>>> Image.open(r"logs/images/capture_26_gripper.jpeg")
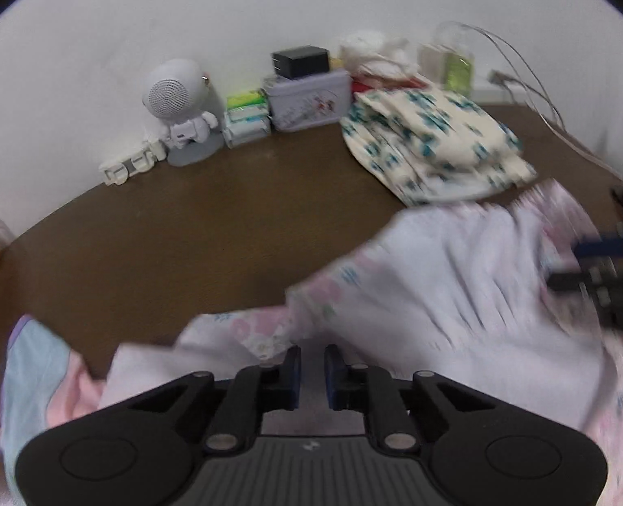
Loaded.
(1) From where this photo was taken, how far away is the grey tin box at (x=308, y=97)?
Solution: 330mm
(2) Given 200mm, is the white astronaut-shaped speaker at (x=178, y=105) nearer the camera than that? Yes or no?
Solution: no
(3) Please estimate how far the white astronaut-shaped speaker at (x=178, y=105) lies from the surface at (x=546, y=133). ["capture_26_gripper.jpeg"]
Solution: 498mm
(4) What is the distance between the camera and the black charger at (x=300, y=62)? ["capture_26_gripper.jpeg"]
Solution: 308mm
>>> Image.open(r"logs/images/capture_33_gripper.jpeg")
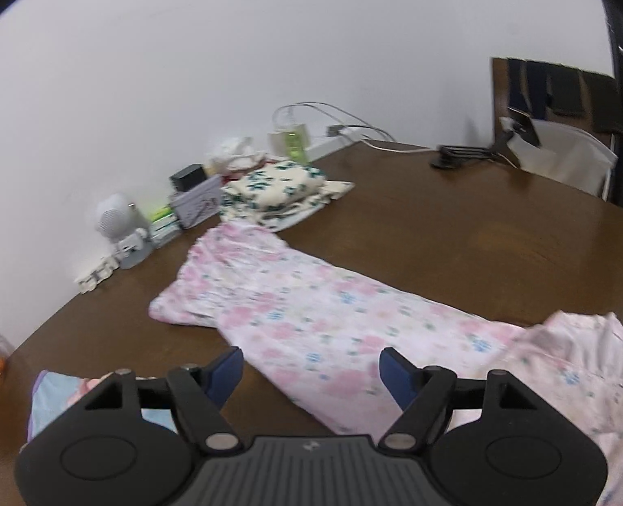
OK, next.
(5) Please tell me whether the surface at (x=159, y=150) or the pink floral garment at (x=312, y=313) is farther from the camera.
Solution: the surface at (x=159, y=150)
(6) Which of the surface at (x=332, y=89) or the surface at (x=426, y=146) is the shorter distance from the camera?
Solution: the surface at (x=332, y=89)
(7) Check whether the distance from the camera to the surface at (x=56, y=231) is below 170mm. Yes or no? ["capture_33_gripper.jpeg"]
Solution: no
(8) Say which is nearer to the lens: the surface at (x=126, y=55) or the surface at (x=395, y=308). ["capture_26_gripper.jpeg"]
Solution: the surface at (x=395, y=308)
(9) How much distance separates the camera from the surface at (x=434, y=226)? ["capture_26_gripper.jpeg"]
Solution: 199mm
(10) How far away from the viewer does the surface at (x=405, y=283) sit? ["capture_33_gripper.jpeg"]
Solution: 271mm
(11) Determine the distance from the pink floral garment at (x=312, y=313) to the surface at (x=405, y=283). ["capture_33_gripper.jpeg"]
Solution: 91mm
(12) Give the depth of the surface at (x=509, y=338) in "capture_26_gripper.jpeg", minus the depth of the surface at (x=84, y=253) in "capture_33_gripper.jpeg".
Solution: -329mm
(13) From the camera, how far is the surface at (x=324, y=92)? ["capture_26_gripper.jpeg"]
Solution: 331mm
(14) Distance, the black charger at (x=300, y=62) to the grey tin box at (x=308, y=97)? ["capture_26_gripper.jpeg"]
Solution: 46mm
